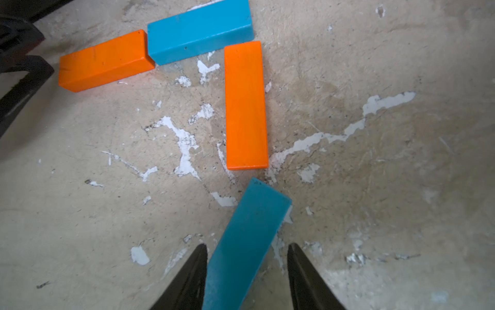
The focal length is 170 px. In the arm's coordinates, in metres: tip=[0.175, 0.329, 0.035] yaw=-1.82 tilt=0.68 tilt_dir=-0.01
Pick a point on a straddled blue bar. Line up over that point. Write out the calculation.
Straddled blue bar: at (246, 242)
Where the gripper would land: (251, 246)
Error right in the image ≈ -0.003 m
Error up in the image ≈ 0.002 m
Image right, in the arm's axes = (cos(yaw), sin(yaw)) = (cos(-1.82), sin(-1.82)) = (-0.247, -0.969)
Image up, in the arm's axes = (-sin(yaw), cos(yaw)) = (0.969, -0.247)
Move = error right × image right + error up × image up = -0.003 × (-0.247, -0.969) + 0.002 × (0.969, -0.247) = (0.003, 0.002) m
Target = tip + move = (0.175, 0.329) + (0.003, 0.002) = (0.178, 0.331) m
Distance to move = √(0.003² + 0.002²) = 0.004 m
Lined up before the move (within 0.02 m)? 0.004 < 0.02, so yes
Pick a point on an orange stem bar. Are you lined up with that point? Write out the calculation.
Orange stem bar: at (245, 105)
Where the gripper would land: (251, 246)
Error right in the image ≈ -0.004 m
Error up in the image ≈ 0.088 m
Image right, in the arm's axes = (cos(yaw), sin(yaw)) = (cos(-1.82), sin(-1.82)) = (-0.247, -0.969)
Image up, in the arm's axes = (-sin(yaw), cos(yaw)) = (0.969, -0.247)
Move = error right × image right + error up × image up = -0.004 × (-0.247, -0.969) + 0.088 × (0.969, -0.247) = (0.086, -0.018) m
Target = tip + move = (0.175, 0.329) + (0.086, -0.018) = (0.261, 0.311) m
Distance to move = √(0.086² + (-0.018)²) = 0.088 m
Lined up (within 0.02 m)? 0.088 ≥ 0.02, so no
